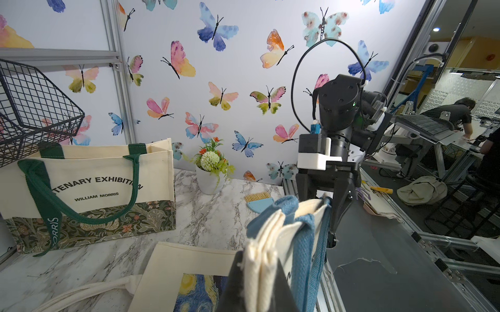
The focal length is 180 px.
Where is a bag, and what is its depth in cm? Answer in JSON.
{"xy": [79, 196], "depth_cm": 38.7}
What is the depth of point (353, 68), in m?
0.68
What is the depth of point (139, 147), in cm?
45.0
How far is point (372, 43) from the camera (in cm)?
63.3
